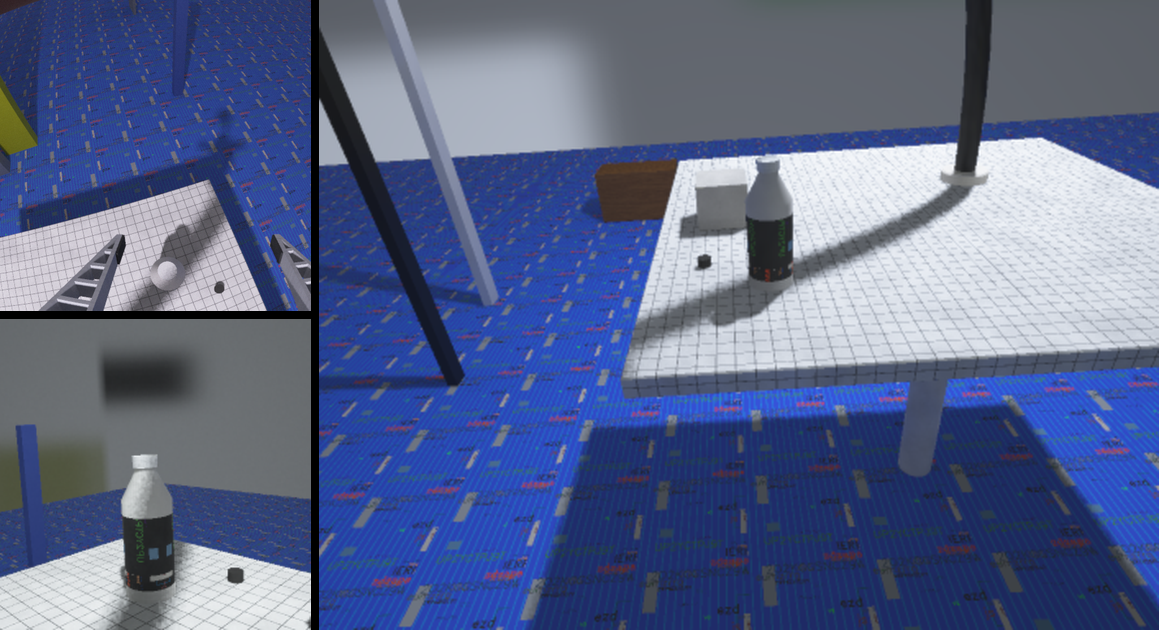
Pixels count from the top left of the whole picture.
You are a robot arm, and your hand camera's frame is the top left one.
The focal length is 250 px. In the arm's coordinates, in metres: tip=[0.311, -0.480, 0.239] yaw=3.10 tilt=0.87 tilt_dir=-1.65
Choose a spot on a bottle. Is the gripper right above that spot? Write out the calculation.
Bottle: at (168, 273)
Going straight down, the gripper lands at: (182, 275)
Error right in the image ≈ -0.023 m
Error up in the image ≈ -0.001 m
Image right, in the arm's axes = (cos(yaw), sin(yaw)) = (cos(3.10), sin(3.10)) = (-0.999, 0.042)
Image up, in the arm's axes = (-sin(yaw), cos(yaw)) = (-0.042, -0.999)
Move = error right × image right + error up × image up = -0.023 × (-0.999, 0.042) + (-0.001) × (-0.042, -0.999) = (0.023, 0.000) m
Target = tip + move = (0.311, -0.480) + (0.023, 0.000) = (0.334, -0.480) m
Distance to move = √(0.023² + 0.000²) = 0.023 m
Lined up (within 0.02 m)? 0.023 ≥ 0.02, so no
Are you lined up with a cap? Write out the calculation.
Cap: at (219, 288)
Going straight down, the gripper lands at: (182, 275)
Error right in the image ≈ 0.085 m
Error up in the image ≈ -0.019 m
Image right, in the arm's axes = (cos(yaw), sin(yaw)) = (cos(3.10), sin(3.10)) = (-0.999, 0.042)
Image up, in the arm's axes = (-sin(yaw), cos(yaw)) = (-0.042, -0.999)
Move = error right × image right + error up × image up = 0.085 × (-0.999, 0.042) + (-0.019) × (-0.042, -0.999) = (-0.084, 0.023) m
Target = tip + move = (0.311, -0.480) + (-0.084, 0.023) = (0.227, -0.457) m
Distance to move = √((-0.084)² + 0.023²) = 0.087 m
Lined up (within 0.02 m)? 0.087 ≥ 0.02, so no
